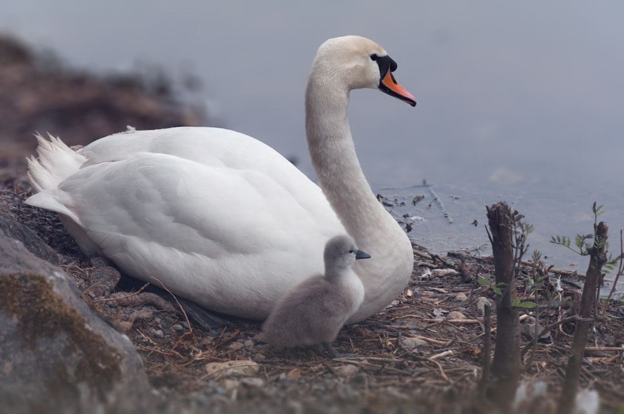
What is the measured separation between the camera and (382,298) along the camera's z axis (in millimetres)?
9906

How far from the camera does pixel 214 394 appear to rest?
24.0ft

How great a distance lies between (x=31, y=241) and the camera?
422 inches

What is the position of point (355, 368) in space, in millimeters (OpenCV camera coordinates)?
(260, 953, 8562)

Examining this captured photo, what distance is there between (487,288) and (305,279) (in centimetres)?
276

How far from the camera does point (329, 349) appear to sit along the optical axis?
9211 millimetres

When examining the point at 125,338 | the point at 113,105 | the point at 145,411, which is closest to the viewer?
the point at 145,411

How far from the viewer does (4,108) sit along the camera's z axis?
25.0 metres

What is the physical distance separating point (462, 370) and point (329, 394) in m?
1.36

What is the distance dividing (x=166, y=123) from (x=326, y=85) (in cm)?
1476

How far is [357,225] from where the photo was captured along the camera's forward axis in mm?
10164

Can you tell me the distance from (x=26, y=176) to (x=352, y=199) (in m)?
7.83

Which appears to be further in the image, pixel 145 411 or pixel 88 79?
pixel 88 79

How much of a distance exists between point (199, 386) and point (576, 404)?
2.15 meters

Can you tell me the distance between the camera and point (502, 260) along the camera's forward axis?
26.3 feet

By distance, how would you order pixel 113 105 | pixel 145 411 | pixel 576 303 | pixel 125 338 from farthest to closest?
1. pixel 113 105
2. pixel 576 303
3. pixel 125 338
4. pixel 145 411

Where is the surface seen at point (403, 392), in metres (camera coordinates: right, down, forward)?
(0.46, 0.94, 7.32)

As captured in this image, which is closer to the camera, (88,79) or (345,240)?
(345,240)

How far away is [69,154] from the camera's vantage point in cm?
1219

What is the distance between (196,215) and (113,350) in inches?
98.4

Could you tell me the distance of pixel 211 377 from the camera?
322 inches

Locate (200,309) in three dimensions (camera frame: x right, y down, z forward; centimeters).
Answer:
(-79, 73, 1025)
